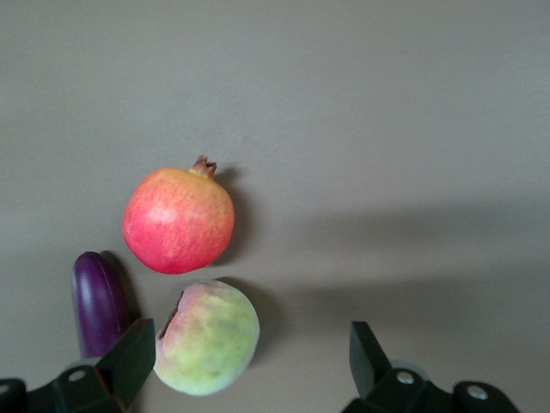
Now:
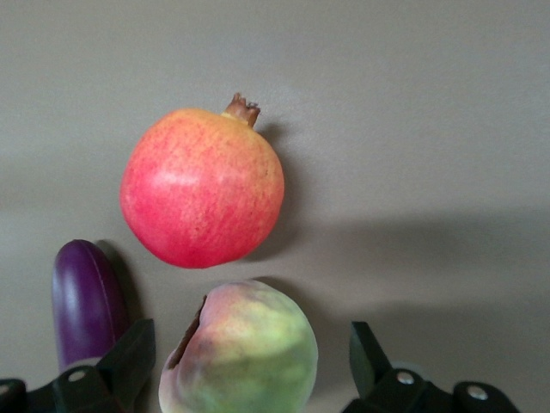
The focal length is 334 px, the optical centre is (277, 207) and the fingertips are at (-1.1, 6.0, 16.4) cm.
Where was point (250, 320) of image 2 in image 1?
[209, 307]
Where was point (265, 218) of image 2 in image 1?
[219, 242]
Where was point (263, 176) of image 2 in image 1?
[216, 216]
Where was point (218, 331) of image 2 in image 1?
[189, 315]
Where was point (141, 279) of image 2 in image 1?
[136, 279]
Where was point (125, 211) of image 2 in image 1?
[126, 238]
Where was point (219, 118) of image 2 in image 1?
[187, 176]
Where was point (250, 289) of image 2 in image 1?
[211, 287]
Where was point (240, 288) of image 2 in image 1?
[204, 287]
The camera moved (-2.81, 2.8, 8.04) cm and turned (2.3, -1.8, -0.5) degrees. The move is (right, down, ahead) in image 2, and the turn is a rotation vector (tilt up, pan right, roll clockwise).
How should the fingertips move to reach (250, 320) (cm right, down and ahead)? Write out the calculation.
Match in image 1: (209, 307)
Lens distortion: small
Corrected for the turn = (209, 307) rotated by (-2.3, 1.8, 0.5) degrees = (218, 321)
Disparity in x = 218 - 250 = -32 px
Pixels from centre = 218 - 277 = -59 px
Depth = (focal length * move right - pixels from centre * move ahead) / disparity = (334 * (-2.81) - (-59) * 8.04) / (-32) = (-938.54 - (-474.36)) / (-32) = -464.18 / (-32) = 14.5 cm
Right of the camera = (x - centre x) * depth / focal length = (250 - 277) * 14.5 / 334 = -1.2 cm
Down from the camera = (y - centre y) * depth / focal length = (320 - 207) * 14.5 / 334 = 4.9 cm
Offset = (right, down, depth) - fingertips = (-1.2, 4.9, 14.5) - (-1.1, 6.0, 16.4) = (-0.1, -1.1, -1.9) cm
Is that point where the fingertips would close? maybe
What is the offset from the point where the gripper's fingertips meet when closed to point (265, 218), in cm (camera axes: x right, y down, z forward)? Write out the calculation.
Match in image 1: (219, 242)
Lens distortion: small
Corrected for the turn = (219, 242) rotated by (-2.3, 1.8, 0.5) degrees = (229, 255)
Disparity in y = 255 - 218 = 37 px
Pixels from centre = 255 - 207 = 48 px
Depth = (focal length * move down - pixels from centre * move ahead) / disparity = (334 * 2.8 - 48 * 8.04) / 37 = (935.2 - 385.92) / 37 = 549.28 / 37 = 14.8 cm
Right of the camera = (x - centre x) * depth / focal length = (265 - 277) * 14.8 / 334 = -0.5 cm
Down from the camera = (y - centre y) * depth / focal length = (218 - 207) * 14.8 / 334 = 0.5 cm
Offset = (right, down, depth) - fingertips = (-0.5, 0.5, 14.8) - (-1.1, 6.0, 16.4) = (0.6, -5.5, -1.6) cm
Is that point where the fingertips would close? no
